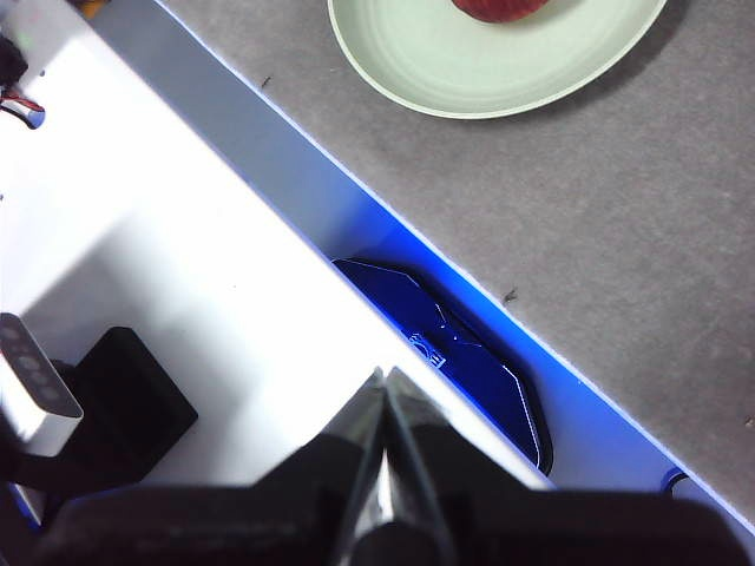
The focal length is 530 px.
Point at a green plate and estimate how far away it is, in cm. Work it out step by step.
Position in the image: (472, 65)
Edge pixels: (347, 60), (619, 60)
Span in the image = 619 − 347 = 272 px
True span ≈ 15.4 cm
Depth = focal length × true span / span in the image = 530 × 15.4 / 272 = 30.0 cm
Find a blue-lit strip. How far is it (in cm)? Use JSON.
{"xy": [425, 320], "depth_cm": 99.5}
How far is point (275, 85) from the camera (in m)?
0.361
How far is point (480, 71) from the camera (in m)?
0.317
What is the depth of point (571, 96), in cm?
30.2
